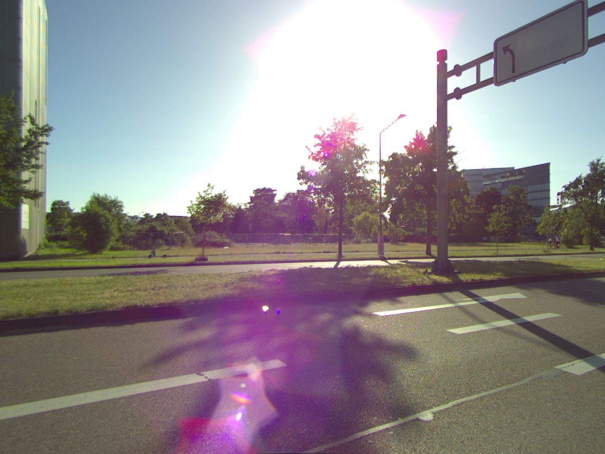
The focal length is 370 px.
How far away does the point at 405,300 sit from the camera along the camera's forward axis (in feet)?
26.1

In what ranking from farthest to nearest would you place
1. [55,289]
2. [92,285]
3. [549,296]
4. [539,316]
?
1. [549,296]
2. [92,285]
3. [55,289]
4. [539,316]

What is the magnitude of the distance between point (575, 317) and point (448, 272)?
493cm

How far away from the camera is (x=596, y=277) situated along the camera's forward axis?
13.0 metres

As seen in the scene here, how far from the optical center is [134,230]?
4831cm

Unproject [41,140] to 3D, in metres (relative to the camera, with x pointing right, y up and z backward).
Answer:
(-12.56, 3.98, -17.76)

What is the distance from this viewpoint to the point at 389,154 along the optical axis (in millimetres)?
32814

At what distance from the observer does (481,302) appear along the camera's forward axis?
7937 mm

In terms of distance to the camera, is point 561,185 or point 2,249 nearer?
point 2,249

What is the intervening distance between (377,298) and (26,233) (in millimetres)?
27988

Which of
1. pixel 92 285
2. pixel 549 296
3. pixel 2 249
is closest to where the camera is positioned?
pixel 92 285

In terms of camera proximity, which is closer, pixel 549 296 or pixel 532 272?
pixel 549 296

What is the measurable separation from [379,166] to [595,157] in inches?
1300

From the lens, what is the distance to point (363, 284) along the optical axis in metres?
8.94

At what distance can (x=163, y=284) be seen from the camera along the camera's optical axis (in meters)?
8.35

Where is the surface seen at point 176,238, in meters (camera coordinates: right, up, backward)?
(-16.26, -1.48, -47.69)

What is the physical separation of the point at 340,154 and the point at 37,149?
56.2ft

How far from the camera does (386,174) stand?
31.6 m

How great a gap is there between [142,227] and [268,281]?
44.2 meters

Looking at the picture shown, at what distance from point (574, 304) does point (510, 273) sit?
417 cm

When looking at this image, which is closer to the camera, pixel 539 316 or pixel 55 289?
pixel 539 316

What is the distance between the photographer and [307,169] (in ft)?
89.3

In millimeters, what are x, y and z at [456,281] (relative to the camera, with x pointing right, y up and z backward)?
(4274, -1450, -10384)
